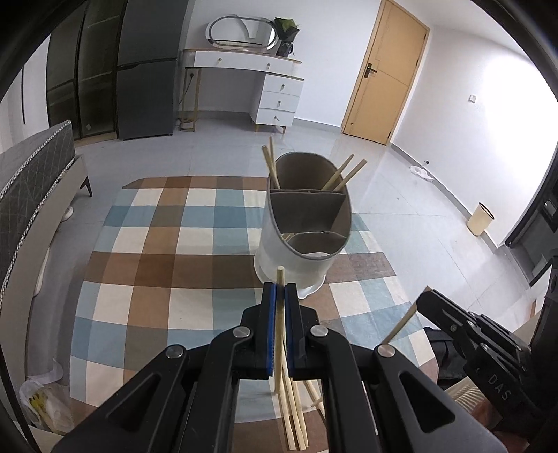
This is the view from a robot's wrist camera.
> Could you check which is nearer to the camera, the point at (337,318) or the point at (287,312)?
The point at (287,312).
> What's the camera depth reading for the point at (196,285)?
Roughly 290 mm.
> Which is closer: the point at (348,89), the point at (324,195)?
The point at (324,195).
